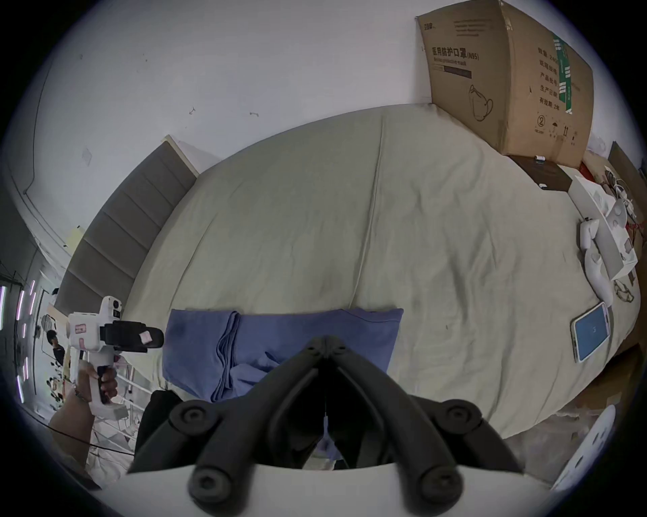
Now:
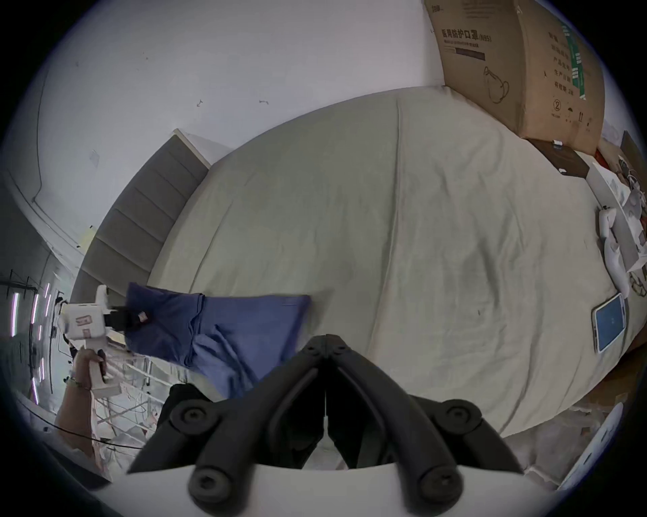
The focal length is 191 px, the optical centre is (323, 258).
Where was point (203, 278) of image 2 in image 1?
[185, 288]
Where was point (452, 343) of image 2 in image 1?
[418, 356]
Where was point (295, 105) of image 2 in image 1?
[284, 119]
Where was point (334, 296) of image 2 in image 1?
[306, 310]
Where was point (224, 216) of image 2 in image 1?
[208, 227]
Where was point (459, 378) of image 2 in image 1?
[426, 390]
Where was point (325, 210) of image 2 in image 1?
[303, 226]
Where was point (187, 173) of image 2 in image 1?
[176, 180]
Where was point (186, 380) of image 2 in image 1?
[166, 386]
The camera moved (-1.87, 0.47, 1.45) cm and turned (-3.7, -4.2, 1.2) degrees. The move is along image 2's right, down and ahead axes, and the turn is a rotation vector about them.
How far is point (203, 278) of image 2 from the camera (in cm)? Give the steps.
Match in image 1: (185, 288)
Lens distortion: too large to triangulate
Depth ≈ 42.9 cm
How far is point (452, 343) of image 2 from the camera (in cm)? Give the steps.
Match in image 1: (418, 356)
Lens distortion: too large to triangulate
Depth ≈ 17.9 cm
